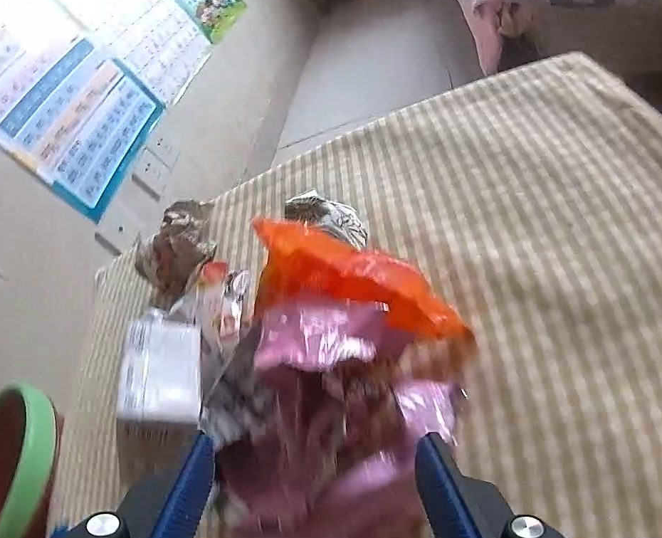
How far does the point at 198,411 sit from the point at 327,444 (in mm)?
74

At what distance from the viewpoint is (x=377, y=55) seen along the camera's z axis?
4.969 feet

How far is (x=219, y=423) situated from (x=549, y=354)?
0.506 feet

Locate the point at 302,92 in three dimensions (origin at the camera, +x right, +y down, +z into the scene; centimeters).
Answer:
(-10.4, -68.7, 159.6)

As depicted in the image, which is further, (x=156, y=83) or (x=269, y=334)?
(x=156, y=83)

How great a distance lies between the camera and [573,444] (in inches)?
6.18

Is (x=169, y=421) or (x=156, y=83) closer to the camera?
(x=169, y=421)

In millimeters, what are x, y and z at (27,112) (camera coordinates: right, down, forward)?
(-566, -325, 653)

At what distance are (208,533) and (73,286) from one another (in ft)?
2.105

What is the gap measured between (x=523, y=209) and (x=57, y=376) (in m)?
0.726

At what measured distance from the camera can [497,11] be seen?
400mm

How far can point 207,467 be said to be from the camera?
0.344 ft

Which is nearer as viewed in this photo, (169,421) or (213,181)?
(169,421)

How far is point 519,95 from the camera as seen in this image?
1.001 feet

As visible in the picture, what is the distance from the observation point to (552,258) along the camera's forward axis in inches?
8.48

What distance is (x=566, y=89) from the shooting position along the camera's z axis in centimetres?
28.3

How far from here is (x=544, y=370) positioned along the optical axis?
184mm
